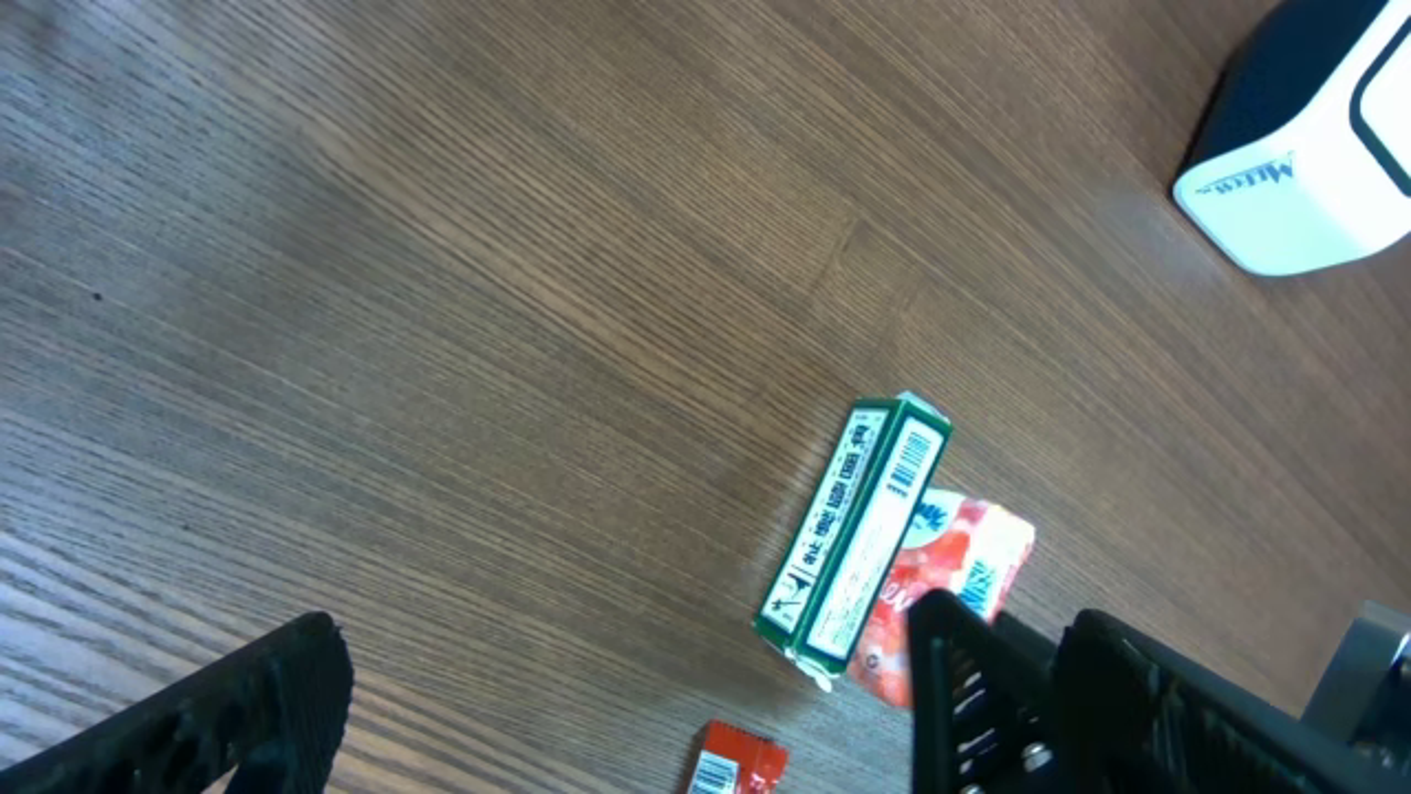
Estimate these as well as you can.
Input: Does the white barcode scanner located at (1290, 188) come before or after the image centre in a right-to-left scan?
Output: Before.
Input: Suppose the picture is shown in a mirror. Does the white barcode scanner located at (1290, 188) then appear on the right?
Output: No.
